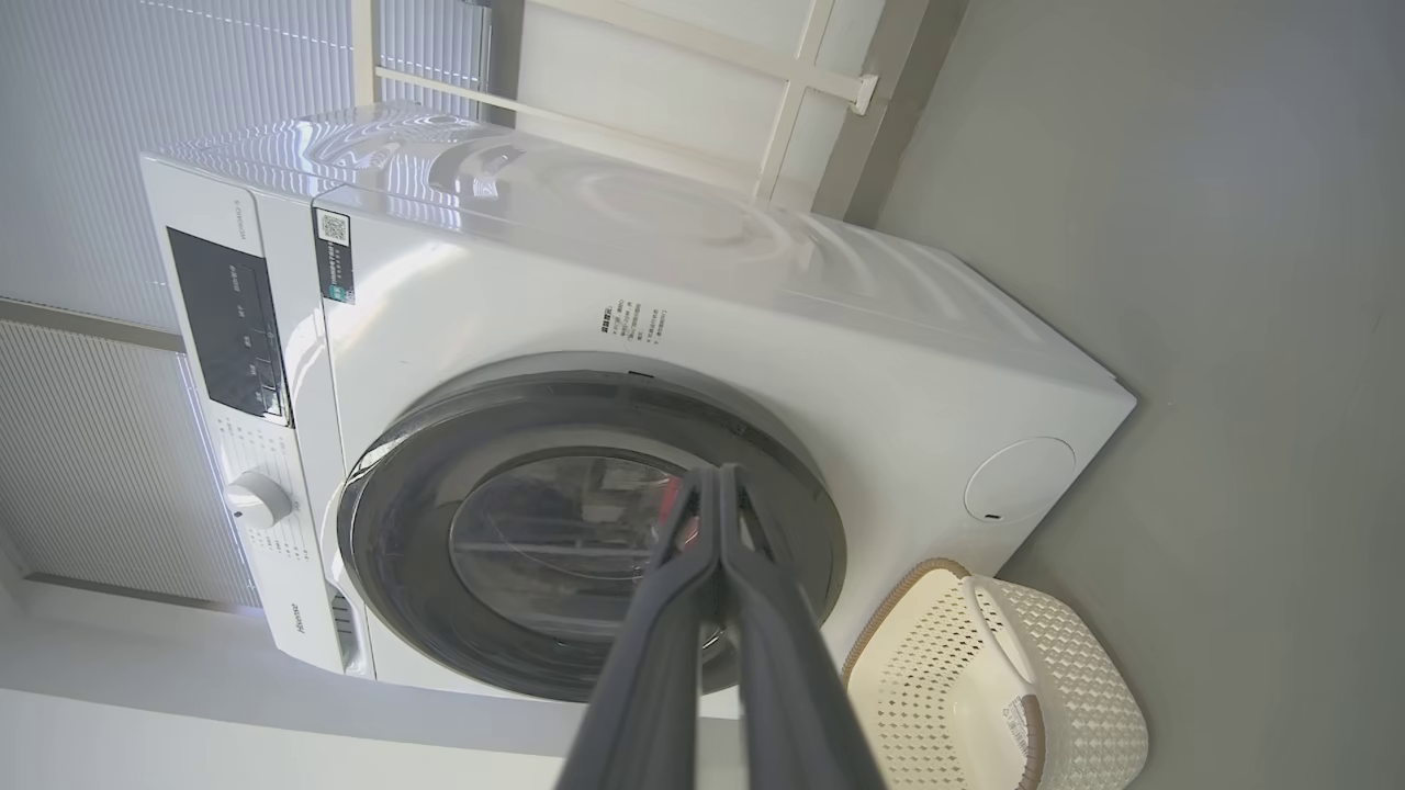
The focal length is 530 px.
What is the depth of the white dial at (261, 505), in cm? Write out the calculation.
True size ≈ 5.3 cm
Edge pixels: (241, 474), (274, 524)
Apparent size = √((274 - 241)² + (524 - 474)²) = 60 px
Depth = focal length × true size / apparent size = 530 × 5.3 / 60 = 46.8 cm
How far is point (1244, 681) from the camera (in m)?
0.340
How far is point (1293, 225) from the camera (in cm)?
36.2
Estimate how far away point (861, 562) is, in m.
0.525
